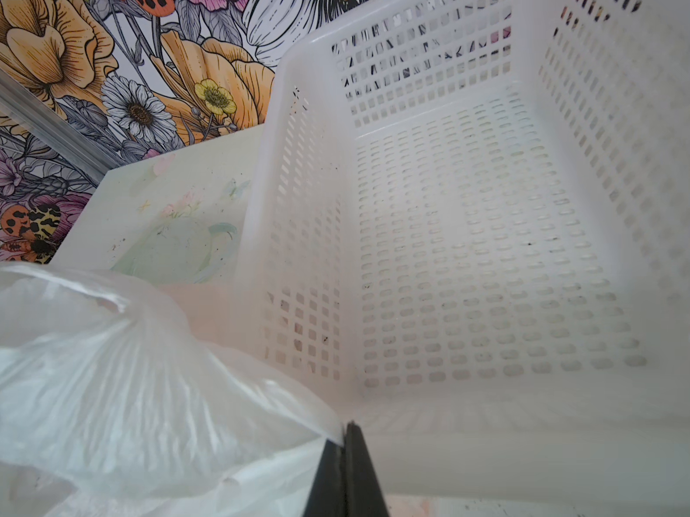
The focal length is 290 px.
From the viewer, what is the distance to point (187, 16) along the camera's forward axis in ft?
1.317

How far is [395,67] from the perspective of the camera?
309mm

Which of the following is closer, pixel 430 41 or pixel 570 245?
pixel 570 245

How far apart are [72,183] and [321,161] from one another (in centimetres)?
63.6

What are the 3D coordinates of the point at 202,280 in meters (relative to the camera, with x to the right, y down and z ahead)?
(-0.171, 0.026, 0.351)

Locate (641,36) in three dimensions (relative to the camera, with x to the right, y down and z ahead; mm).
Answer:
(171, -120, 178)

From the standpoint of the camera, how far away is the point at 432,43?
0.965 ft

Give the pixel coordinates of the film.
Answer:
(115, 382)

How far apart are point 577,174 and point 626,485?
217mm

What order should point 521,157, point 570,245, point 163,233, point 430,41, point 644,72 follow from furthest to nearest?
point 163,233, point 430,41, point 521,157, point 570,245, point 644,72

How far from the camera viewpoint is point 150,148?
613 mm

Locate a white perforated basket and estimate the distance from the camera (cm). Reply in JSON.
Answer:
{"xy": [477, 224], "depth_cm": 24.5}

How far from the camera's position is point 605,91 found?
0.205m

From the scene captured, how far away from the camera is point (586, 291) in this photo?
193mm

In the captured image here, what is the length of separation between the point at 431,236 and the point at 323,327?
4.67 inches

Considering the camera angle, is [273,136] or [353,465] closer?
[353,465]

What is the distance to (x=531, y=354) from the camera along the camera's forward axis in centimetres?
18.7

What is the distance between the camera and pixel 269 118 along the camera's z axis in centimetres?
25.5

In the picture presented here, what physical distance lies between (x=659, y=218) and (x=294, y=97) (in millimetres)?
277
